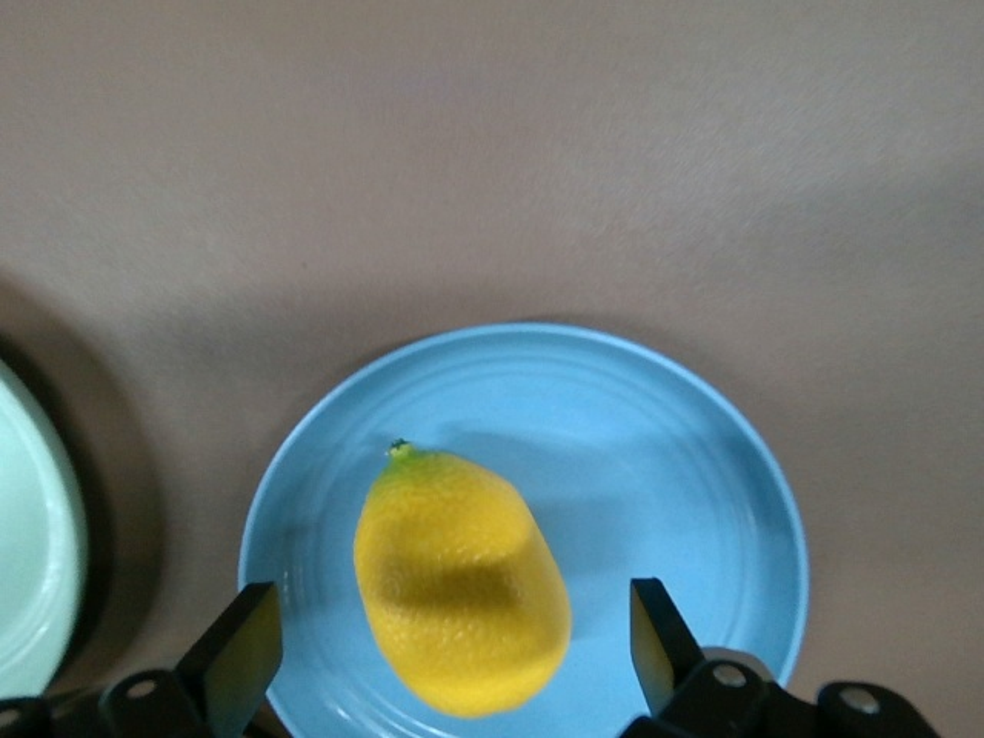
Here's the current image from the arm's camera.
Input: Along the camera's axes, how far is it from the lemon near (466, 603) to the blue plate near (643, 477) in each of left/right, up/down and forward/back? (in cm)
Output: 6.1 centimeters right / 2.7 centimeters up / 4.6 centimeters forward
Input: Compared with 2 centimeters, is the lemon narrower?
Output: No
